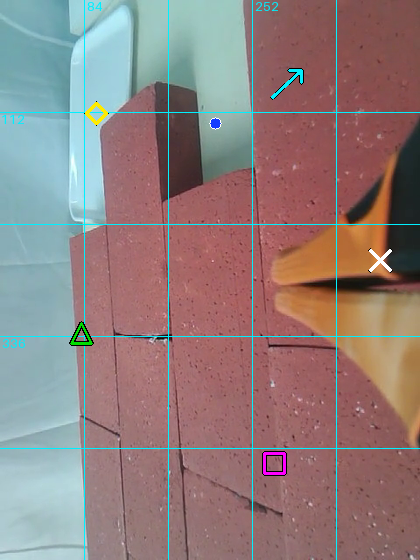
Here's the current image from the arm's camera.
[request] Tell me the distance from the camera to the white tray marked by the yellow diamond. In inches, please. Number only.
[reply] 23.7
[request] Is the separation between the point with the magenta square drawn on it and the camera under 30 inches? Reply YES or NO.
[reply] YES
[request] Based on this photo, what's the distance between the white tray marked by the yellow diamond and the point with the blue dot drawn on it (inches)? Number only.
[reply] 10.5
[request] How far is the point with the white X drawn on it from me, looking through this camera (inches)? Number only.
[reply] 2.7
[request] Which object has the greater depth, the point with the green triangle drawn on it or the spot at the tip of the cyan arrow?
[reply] point with the green triangle drawn on it
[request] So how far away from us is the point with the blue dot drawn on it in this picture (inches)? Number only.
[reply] 15.8
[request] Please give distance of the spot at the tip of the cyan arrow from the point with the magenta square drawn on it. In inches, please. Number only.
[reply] 9.9
